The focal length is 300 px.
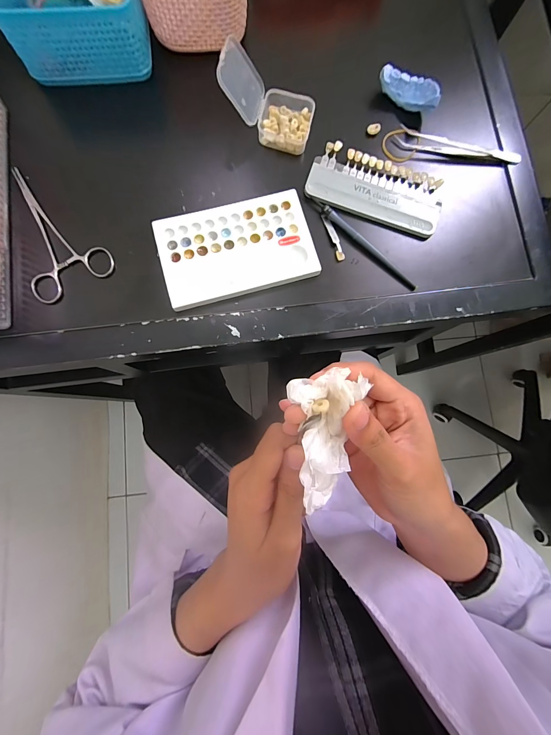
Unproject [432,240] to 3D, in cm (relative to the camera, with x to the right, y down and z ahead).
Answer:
(17.2, -14.0, 32.9)

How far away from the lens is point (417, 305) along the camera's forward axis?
1.032ft

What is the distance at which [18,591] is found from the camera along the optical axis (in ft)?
1.831

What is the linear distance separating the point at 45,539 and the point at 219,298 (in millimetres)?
694

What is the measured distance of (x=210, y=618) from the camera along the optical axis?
0.704 ft

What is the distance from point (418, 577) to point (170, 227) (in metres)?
0.366

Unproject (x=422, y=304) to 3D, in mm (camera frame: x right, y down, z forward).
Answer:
(154, -66, 315)

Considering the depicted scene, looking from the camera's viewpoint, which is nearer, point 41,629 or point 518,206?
point 518,206

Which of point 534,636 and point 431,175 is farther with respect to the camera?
point 431,175

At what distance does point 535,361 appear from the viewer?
1.065 metres

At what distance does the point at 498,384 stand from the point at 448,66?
95.6cm

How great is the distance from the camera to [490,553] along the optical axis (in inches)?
9.69

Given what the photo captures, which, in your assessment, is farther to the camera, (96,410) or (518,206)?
(96,410)

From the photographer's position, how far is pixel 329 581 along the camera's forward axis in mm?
241

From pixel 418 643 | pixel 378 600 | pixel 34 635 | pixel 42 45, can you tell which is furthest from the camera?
pixel 34 635

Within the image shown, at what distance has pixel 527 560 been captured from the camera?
0.866ft

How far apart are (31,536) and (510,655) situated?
77.5cm

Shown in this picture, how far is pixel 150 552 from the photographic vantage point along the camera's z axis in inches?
15.87

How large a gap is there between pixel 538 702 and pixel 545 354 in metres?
1.286

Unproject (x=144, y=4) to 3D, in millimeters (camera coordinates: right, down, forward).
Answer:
(-133, -369, 305)

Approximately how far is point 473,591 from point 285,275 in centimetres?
32.0

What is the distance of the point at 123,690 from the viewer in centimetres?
23.3

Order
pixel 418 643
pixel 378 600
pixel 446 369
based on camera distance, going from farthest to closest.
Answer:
1. pixel 446 369
2. pixel 378 600
3. pixel 418 643
